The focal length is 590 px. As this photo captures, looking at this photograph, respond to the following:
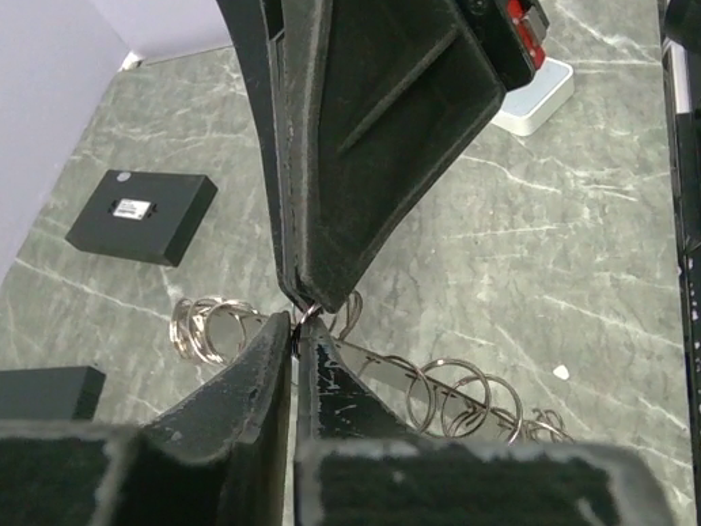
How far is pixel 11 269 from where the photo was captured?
0.692m

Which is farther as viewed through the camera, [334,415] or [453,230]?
[453,230]

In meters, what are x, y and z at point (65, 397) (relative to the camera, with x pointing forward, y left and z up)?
(0.518, 0.258, -0.122)

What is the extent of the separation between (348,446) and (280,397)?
59 millimetres

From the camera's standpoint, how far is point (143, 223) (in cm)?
60.7

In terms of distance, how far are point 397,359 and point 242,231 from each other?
0.224m

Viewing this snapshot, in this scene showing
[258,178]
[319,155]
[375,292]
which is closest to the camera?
[319,155]

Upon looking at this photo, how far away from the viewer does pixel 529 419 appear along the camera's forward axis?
392 millimetres

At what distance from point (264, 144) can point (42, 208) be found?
700 mm

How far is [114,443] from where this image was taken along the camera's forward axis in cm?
3.3

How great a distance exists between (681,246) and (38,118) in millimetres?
734

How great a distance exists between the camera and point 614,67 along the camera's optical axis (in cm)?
51.8

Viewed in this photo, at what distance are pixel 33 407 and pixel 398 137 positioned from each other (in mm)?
514

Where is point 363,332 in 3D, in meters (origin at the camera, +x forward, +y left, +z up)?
(0.471, -0.010, -0.055)

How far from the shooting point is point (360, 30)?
5.64 inches

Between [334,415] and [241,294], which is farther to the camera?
[241,294]

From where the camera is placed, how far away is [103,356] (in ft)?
1.839

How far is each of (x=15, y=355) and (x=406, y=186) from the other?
602 millimetres

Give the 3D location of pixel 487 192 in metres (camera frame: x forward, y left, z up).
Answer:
(0.497, -0.114, 0.059)

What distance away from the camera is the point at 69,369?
536 millimetres

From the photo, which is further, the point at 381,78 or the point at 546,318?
the point at 546,318

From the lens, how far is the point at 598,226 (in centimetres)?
44.5

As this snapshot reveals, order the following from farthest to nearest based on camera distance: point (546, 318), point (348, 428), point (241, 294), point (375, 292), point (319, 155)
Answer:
1. point (241, 294)
2. point (375, 292)
3. point (546, 318)
4. point (319, 155)
5. point (348, 428)
